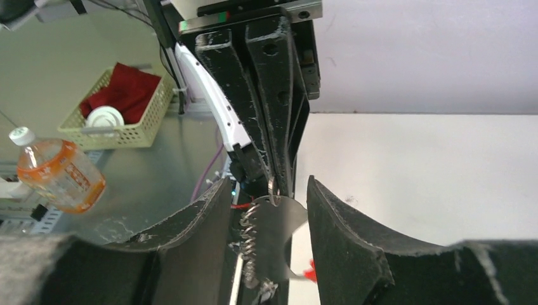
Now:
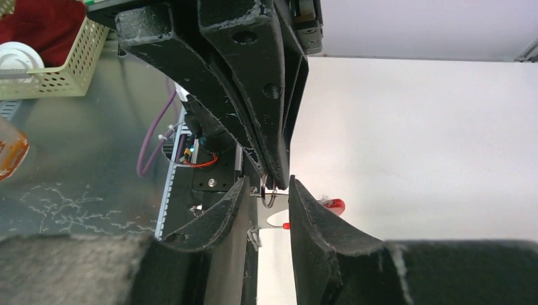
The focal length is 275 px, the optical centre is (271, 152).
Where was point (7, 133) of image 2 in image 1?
[93, 175]
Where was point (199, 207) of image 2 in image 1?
[237, 244]
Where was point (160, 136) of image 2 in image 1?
[207, 181]
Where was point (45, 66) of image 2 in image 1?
[125, 123]
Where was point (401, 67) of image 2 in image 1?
[427, 121]
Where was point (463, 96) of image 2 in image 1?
[494, 148]
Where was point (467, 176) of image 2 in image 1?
[503, 226]
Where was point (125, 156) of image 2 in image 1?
[178, 197]
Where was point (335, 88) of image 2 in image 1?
[363, 140]
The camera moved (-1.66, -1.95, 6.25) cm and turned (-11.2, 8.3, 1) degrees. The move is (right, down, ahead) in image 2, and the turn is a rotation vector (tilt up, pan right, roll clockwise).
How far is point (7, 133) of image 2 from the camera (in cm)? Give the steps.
In image 1: (93, 175)
Lens distortion: small
Without the rotation = (93, 175) rotated by (11.2, -8.3, -1) degrees = (30, 124)
Disparity in x = 30 - 7 = 23 px
Pixels from centre = 30 - 271 = -241 px
Depth = (focal length · move right - pixels from centre · move ahead) / disparity = (275 · (-1.66) - (-241) · 6.25) / 23 = (-456.5 - (-1506.25)) / 23 = 1049.75 / 23 = 45.6 cm
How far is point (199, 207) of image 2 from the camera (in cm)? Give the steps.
In image 1: (237, 244)
Lens distortion: small
Without the rotation = (237, 244) rotated by (11.2, -8.3, -1) degrees = (199, 190)
Disparity in y = 190 - 207 = -17 px
Pixels from centre = 190 - 152 = 38 px
Depth = (focal length · move down - pixels from centre · move ahead) / disparity = (275 · (-1.95) - 38 · 6.25) / (-17) = (-536.25 - 237.5) / (-17) = -773.75 / (-17) = 45.5 cm
